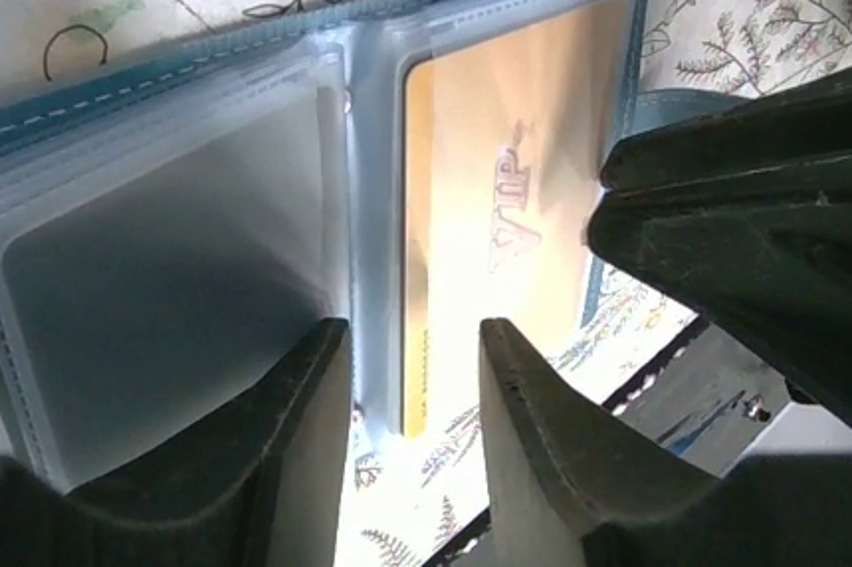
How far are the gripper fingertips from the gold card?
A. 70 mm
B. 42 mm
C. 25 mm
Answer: B
